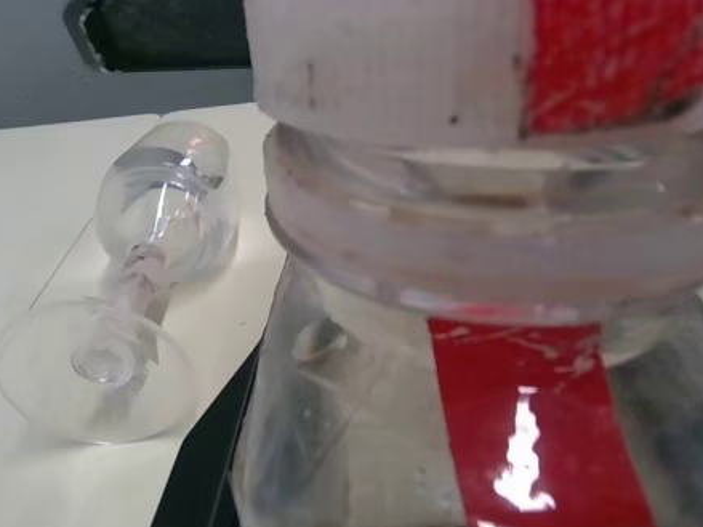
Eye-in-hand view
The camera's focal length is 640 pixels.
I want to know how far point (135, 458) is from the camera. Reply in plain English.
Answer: Roughly 24.8 cm.
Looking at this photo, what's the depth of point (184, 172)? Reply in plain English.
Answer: The depth is 36.2 cm.
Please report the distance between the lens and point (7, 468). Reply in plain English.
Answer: About 25.4 cm from the camera.
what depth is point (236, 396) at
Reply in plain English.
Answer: It's roughly 7.4 cm from the lens.
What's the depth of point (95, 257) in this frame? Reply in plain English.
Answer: Roughly 36.2 cm from the viewpoint.
